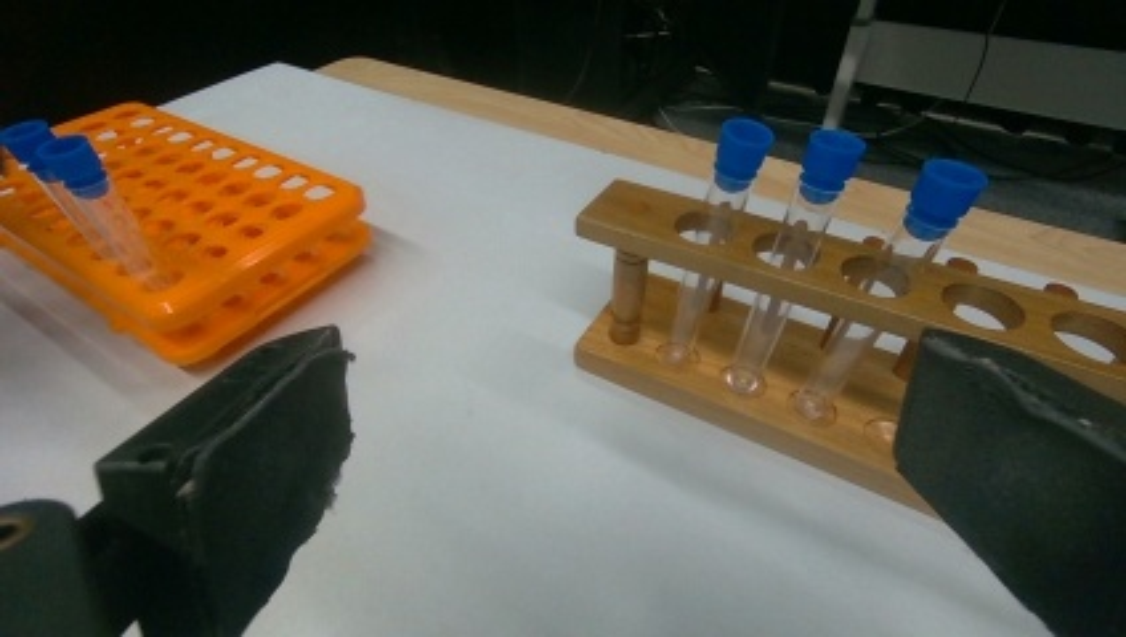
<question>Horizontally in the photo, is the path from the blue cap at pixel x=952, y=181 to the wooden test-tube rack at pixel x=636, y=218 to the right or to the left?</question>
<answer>Left</answer>
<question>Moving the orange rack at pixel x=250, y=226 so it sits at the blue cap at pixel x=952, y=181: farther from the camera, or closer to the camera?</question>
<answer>Closer</answer>
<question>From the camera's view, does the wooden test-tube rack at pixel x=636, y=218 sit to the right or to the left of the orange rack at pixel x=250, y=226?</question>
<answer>Right</answer>
